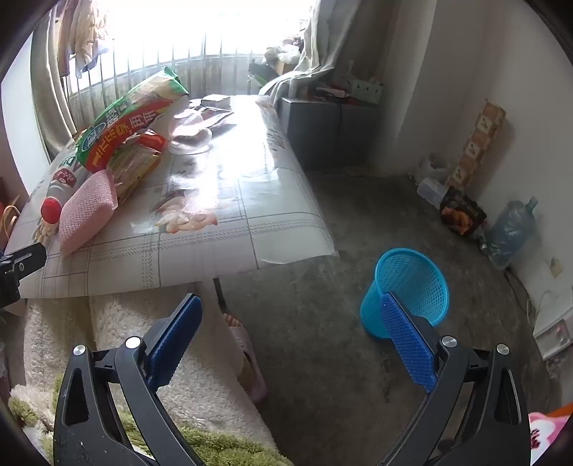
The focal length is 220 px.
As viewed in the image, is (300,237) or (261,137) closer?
(300,237)

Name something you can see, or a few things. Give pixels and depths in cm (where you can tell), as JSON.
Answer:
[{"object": "water jug", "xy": [512, 229]}, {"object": "dark cabinet", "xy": [322, 133], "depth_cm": 104.9}, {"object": "clear plastic lid", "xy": [192, 142]}, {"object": "blue mesh basket", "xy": [408, 290]}]

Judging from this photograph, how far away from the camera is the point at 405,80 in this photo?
2.970ft

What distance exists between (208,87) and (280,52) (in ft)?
2.997

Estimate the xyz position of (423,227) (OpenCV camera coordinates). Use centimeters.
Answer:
(69.6, -5.1, 104.1)

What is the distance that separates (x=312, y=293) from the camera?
28.03 inches

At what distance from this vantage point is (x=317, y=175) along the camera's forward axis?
1.186 meters

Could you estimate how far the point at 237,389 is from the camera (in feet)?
0.585

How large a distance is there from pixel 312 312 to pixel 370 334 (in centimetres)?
20.7

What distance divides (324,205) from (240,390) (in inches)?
36.29

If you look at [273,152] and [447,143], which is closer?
[273,152]

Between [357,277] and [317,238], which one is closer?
[317,238]

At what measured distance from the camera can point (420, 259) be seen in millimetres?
607

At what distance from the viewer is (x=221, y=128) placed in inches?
15.47

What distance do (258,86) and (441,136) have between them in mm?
1381

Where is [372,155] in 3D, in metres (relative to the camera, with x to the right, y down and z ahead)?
(0.524, -0.540, 1.328)

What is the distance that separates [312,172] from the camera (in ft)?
3.949

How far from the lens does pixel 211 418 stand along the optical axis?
133 millimetres
